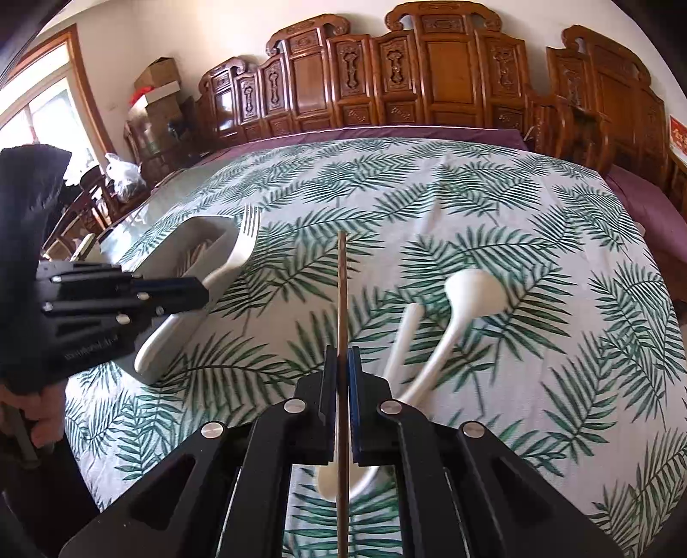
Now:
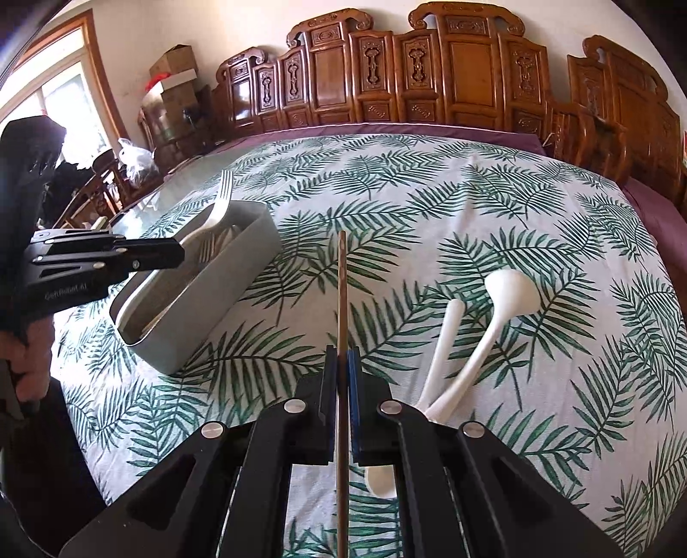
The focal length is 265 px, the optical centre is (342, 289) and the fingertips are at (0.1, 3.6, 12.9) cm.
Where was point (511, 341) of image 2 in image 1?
[473, 343]
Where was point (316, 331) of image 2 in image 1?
[279, 340]
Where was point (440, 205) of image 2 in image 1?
[407, 208]
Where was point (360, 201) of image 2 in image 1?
[328, 209]
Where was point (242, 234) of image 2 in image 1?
[211, 247]
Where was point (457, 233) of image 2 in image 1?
[421, 235]
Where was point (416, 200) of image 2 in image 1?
[383, 204]
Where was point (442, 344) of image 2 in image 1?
[398, 349]
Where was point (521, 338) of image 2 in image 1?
[484, 340]
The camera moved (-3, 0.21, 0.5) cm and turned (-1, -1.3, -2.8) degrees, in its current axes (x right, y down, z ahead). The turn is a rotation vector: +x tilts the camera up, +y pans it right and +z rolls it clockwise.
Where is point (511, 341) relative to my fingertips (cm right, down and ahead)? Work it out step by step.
Same point in image 1: (473, 343)
Lens distortion: too large to triangulate
Depth: about 17.2 cm
Right of the camera: about 13.1 cm
Down from the camera: about 4.0 cm
From the fingertips = (right, down, depth) - fingertips = (13.1, 4.0, 17.2) - (0.1, 3.6, 12.9) = (13.0, 0.4, 4.3) cm
Between the fingers? no
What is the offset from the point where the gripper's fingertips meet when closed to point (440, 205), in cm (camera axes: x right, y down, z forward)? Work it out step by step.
Same point in image 1: (407, 208)
Lens distortion: too large to triangulate
Depth: about 30.5 cm
Right of the camera: about 12.4 cm
Down from the camera: about -10.6 cm
From the fingertips = (right, down, depth) - fingertips = (12.4, -10.6, 30.5) - (0.1, 3.6, 12.9) = (12.3, -14.2, 17.6) cm
Between the fingers? no
